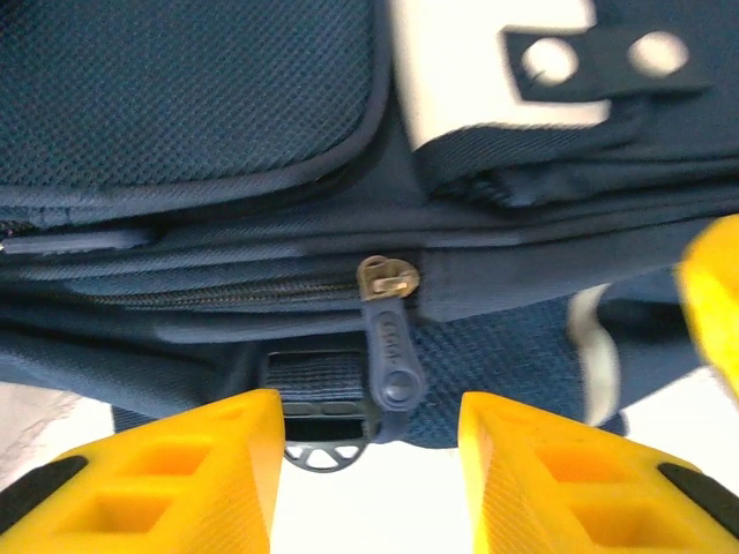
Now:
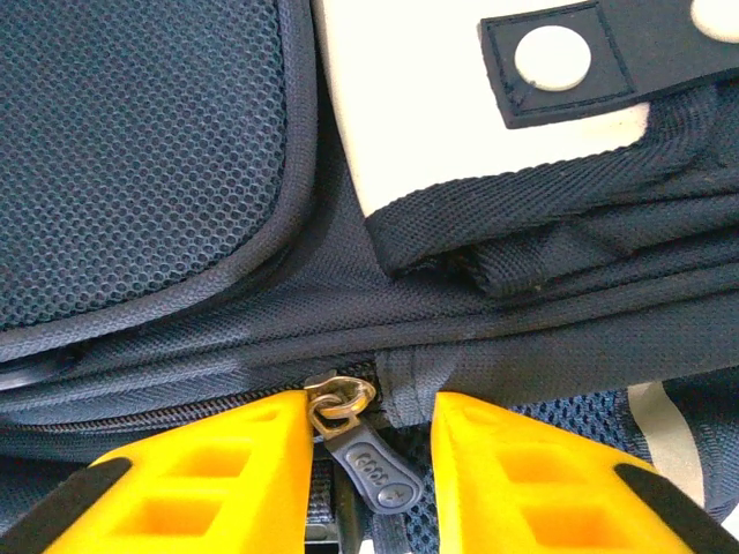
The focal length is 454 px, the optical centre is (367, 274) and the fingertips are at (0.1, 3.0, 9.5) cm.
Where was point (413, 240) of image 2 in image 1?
[459, 161]
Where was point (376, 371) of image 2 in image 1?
[418, 265]
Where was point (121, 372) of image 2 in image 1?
[203, 249]
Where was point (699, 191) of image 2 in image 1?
[639, 158]
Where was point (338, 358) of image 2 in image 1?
[388, 252]
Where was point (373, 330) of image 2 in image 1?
[416, 234]
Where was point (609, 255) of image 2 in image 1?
[581, 193]
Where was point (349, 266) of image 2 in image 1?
[395, 188]
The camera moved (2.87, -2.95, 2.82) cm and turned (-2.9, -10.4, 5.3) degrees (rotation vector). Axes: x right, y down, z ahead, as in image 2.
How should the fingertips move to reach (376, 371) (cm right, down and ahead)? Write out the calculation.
Match in image 1: (418, 265)
Lens distortion: small
With the camera's turn undone = (418, 265) rotated by (2.9, 10.4, -5.3) degrees = (502, 232)
Shift in y = 232 - 371 = -139 px
Pixels from centre = 232 - 274 = -42 px
Depth = (focal length × move down - pixels from centre × move ahead) / shift = (454 × (-2.95) - (-42) × 2.82) / (-139) = (-1339.3 - (-118.44)) / (-139) = -1220.86 / (-139) = 8.8 cm
Right of the camera = (x - centre x) × depth / focal length = (376 - 367) × 8.8 / 454 = 0.2 cm
Down from the camera = (y - centre y) × depth / focal length = (371 - 274) × 8.8 / 454 = 1.9 cm
From the fingertips = (right, down, depth) - fingertips = (0.2, 1.9, 8.8) - (0.1, 3.0, 9.5) = (0.1, -1.1, -0.7) cm
Between the fingers? maybe
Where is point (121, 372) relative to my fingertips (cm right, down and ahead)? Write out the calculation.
Match in image 1: (203, 249)
Lens distortion: small
With the camera's turn undone = (203, 249) rotated by (2.9, 10.4, -5.3) degrees = (288, 238)
Shift in x = 288 - 121 = 167 px
Pixels from centre = 288 - 367 = -79 px
Depth = (focal length × move right - pixels from centre × move ahead) / shift = (454 × 2.87 - (-79) × 2.82) / 167 = (1302.98 - (-222.78)) / 167 = 1525.76 / 167 = 9.1 cm
Right of the camera = (x - centre x) × depth / focal length = (121 - 367) × 9.1 / 454 = -4.9 cm
Down from the camera = (y - centre y) × depth / focal length = (372 - 274) × 9.1 / 454 = 2.0 cm
From the fingertips = (right, down, depth) - fingertips = (-4.9, 2.0, 9.1) - (0.1, 3.0, 9.5) = (-5.0, -1.0, -0.4) cm
Between the fingers? no
